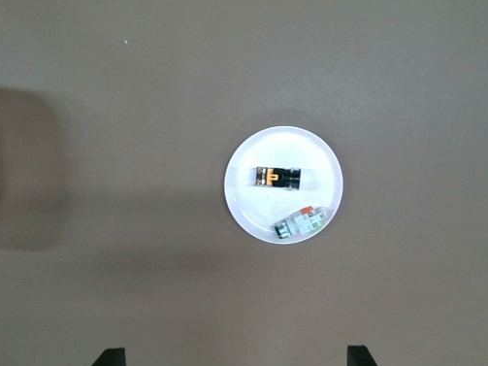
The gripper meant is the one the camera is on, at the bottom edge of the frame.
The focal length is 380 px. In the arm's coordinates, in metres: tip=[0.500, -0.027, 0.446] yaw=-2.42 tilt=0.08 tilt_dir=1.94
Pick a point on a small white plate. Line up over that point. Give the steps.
Small white plate: pixel (250, 201)
Going straight down, the gripper lands at: (258, 202)
Gap right in the image: about -0.012 m
Gap up in the image: about 0.001 m
Image right, in the arm's axes = (cos(yaw), sin(yaw)) = (cos(-2.42), sin(-2.42)) = (-0.751, -0.661)
Image up, in the arm's axes = (-sin(yaw), cos(yaw)) = (0.661, -0.751)
Move = gap right * image right + gap up * image up = -0.012 * (-0.751, -0.661) + 0.001 * (0.661, -0.751) = (0.010, 0.007) m
Goal = tip + move = (0.500, -0.027) + (0.010, 0.007) = (0.510, -0.020) m
Distance to move = sqrt(0.010^2 + 0.007^2) = 0.012 m
Lined up to begin with (within 0.02 m)? 0.012 < 0.02, so yes
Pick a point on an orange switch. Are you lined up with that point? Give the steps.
Orange switch: pixel (277, 177)
Going straight down, the gripper lands at: (258, 202)
Gap right in the image: about 0.031 m
Gap up in the image: about 0.042 m
Image right, in the arm's axes = (cos(yaw), sin(yaw)) = (cos(-2.42), sin(-2.42)) = (-0.751, -0.661)
Image up, in the arm's axes = (-sin(yaw), cos(yaw)) = (0.661, -0.751)
Move = gap right * image right + gap up * image up = 0.031 * (-0.751, -0.661) + 0.042 * (0.661, -0.751) = (0.004, -0.052) m
Goal = tip + move = (0.500, -0.027) + (0.004, -0.052) = (0.504, -0.079) m
Distance to move = sqrt(0.004^2 + (-0.052)^2) = 0.052 m
Lined up (within 0.02 m)? 0.052 >= 0.02, so no
